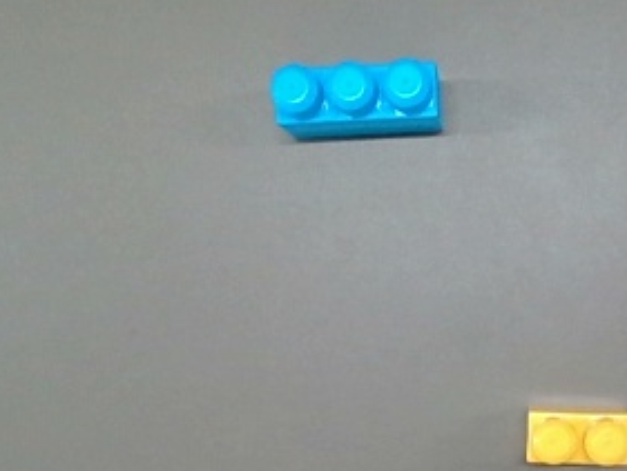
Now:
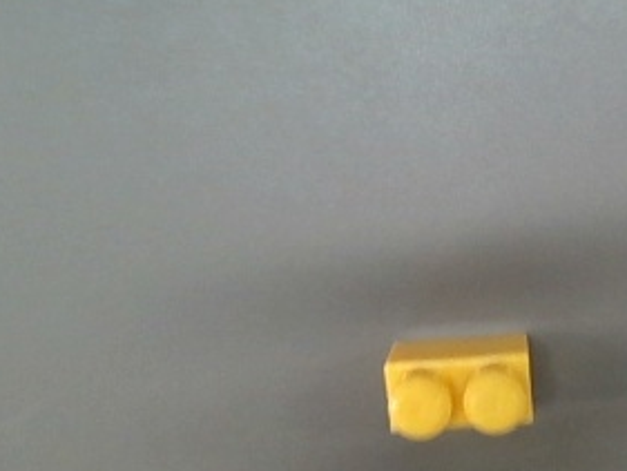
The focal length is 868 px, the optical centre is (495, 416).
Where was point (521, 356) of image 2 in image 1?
[625, 416]
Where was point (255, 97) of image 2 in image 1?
[459, 225]
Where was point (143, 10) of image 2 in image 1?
[395, 163]
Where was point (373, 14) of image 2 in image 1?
[546, 181]
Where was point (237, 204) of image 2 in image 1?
[434, 295]
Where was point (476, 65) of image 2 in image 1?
[610, 220]
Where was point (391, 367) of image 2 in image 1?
[533, 414]
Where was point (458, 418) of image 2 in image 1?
[576, 454]
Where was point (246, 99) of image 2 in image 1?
[453, 226]
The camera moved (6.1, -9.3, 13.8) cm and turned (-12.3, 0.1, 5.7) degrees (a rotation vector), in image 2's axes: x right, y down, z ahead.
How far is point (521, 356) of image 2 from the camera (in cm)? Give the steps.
Match in image 1: (625, 416)
Lens distortion: small
Corrected for the turn = (625, 416) rotated by (12.3, -0.1, -5.7) degrees = (617, 214)
Shift in y = 214 - 356 = -142 px
Pixels from centre = 214 - 416 = -202 px
Depth = (focal length × move down - pixels from centre × move ahead) / shift = (868 × (-9.3) - (-202) × 13.8) / (-142) = (-8072.4 - (-2787.6)) / (-142) = -5284.8 / (-142) = 37.2 cm
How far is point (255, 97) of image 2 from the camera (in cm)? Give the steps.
Match in image 1: (459, 225)
Lens distortion: small
Corrected for the turn = (459, 225) rotated by (12.3, -0.1, -5.7) degrees = (425, 22)
Shift in x = 425 - 255 = 170 px
Pixels from centre = 425 - 495 = -70 px
Depth = (focal length × move right - pixels from centre × move ahead) / shift = (868 × 6.1 - (-70) × 13.8) / 170 = (5294.8 - (-966)) / 170 = 6260.8 / 170 = 36.8 cm
